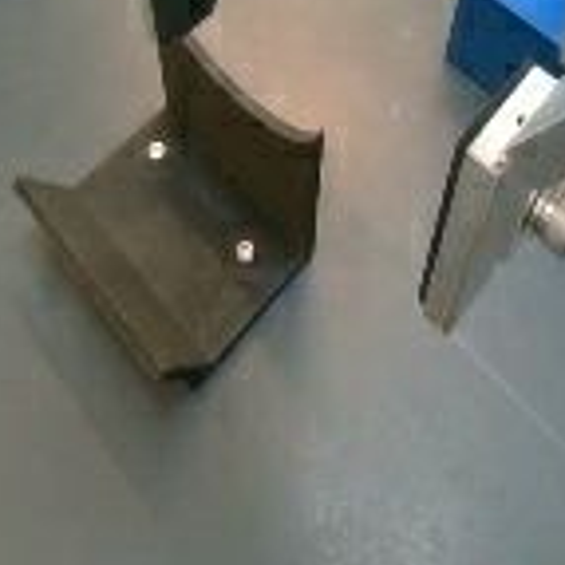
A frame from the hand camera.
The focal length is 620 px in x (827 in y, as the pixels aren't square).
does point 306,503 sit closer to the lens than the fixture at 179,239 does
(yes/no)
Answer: Yes
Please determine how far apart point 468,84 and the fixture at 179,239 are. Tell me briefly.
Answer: I get 0.205m.
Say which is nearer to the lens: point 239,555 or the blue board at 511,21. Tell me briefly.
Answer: Closer: point 239,555
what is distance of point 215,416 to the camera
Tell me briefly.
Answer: I'd say 0.305m.
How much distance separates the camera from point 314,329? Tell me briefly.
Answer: 0.326m or so.
